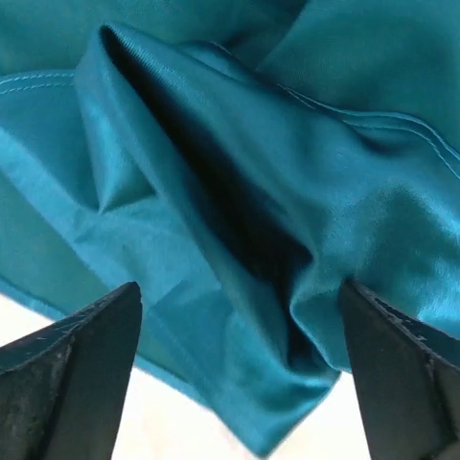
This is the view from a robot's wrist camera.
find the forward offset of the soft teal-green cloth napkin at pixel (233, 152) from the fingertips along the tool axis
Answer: 1.2 inches
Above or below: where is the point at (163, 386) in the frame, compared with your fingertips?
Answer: below
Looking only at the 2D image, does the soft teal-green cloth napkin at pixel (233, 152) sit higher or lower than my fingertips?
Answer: higher
